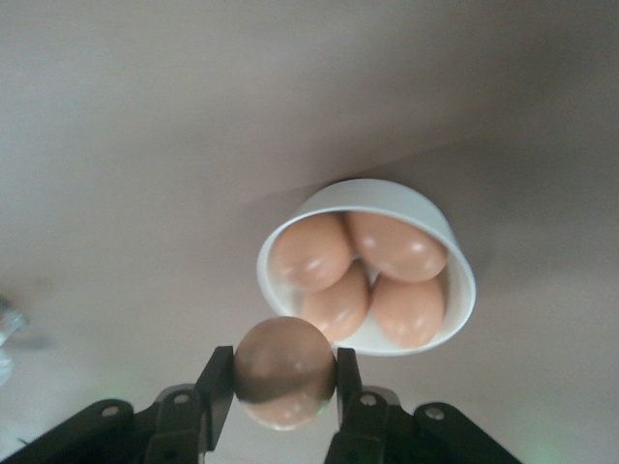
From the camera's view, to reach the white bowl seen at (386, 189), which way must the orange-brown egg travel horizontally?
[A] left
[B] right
B
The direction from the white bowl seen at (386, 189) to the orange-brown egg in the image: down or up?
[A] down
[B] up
A
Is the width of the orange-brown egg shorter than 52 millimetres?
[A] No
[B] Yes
B
